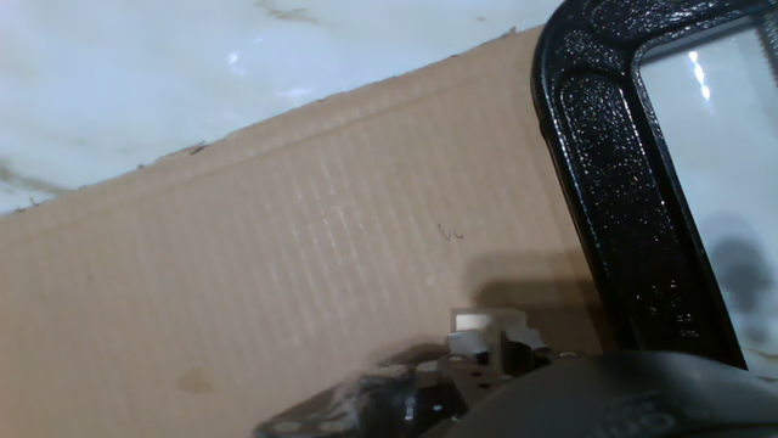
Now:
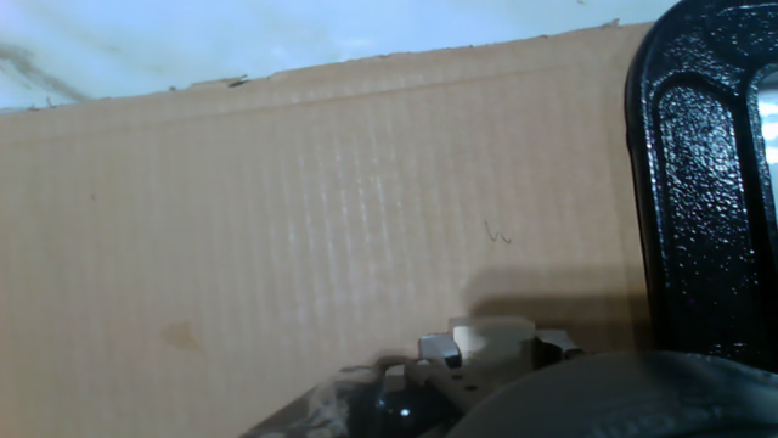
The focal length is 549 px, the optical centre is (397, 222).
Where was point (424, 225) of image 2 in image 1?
[387, 239]
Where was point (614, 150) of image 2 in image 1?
[533, 140]
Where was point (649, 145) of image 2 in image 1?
[559, 132]
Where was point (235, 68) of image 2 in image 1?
[192, 136]
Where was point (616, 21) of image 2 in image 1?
[513, 29]
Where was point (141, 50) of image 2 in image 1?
[105, 138]
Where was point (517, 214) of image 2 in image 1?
[463, 212]
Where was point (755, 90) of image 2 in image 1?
[637, 67]
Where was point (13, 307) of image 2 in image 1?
[40, 389]
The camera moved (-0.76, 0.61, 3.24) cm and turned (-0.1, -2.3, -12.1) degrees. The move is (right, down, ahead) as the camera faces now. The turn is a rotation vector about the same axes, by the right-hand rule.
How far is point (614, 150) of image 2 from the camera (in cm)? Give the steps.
Match in image 1: (533, 140)
Lens distortion: small
With the camera's turn undone = (533, 140) rotated by (0.1, 2.3, 12.1) degrees = (571, 171)
Disparity in x = 571 - 614 = -43 px
Pixels from centre = 571 - 397 = 174 px
Depth = (focal length * move right - pixels from centre * move ahead) / disparity = (549 * (-0.76) - 174 * 3.24) / (-43) = (-417.24 - 563.76) / (-43) = -981 / (-43) = 22.8 cm
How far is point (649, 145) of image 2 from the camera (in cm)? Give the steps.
Match in image 1: (559, 132)
Lens distortion: small
With the camera's turn undone = (559, 132) rotated by (0.1, 2.3, 12.1) degrees = (599, 169)
Disparity in x = 599 - 649 = -50 px
Pixels from centre = 599 - 397 = 202 px
Depth = (focal length * move right - pixels from centre * move ahead) / disparity = (549 * (-0.76) - 202 * 3.24) / (-50) = (-417.24 - 654.48) / (-50) = -1071.72 / (-50) = 21.4 cm
